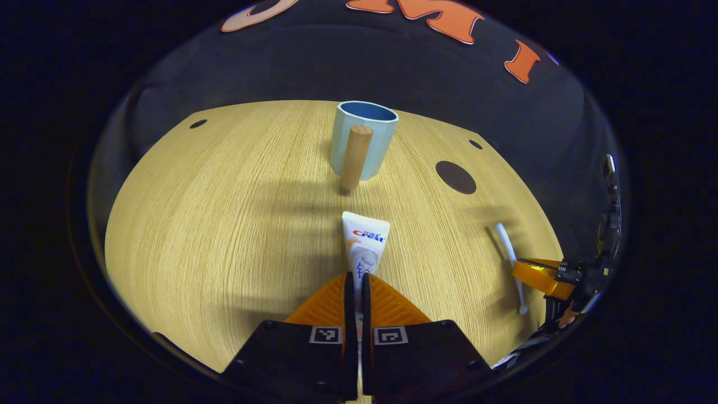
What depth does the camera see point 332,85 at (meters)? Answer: 0.396 meters
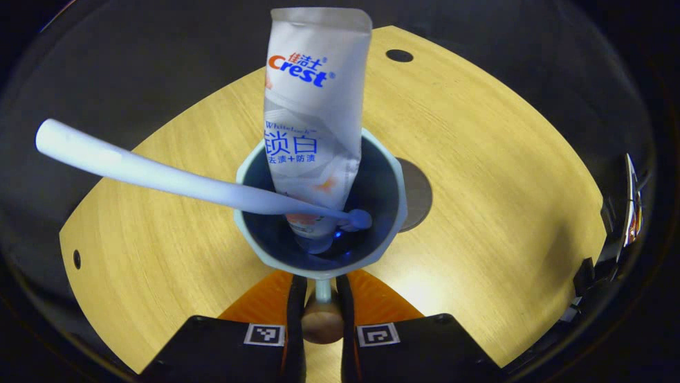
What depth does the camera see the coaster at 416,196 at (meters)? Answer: 0.248 meters
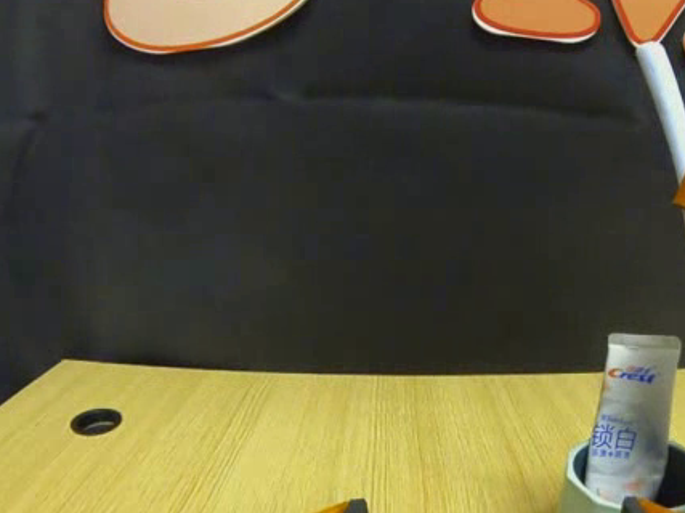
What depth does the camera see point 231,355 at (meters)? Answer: 0.572 meters
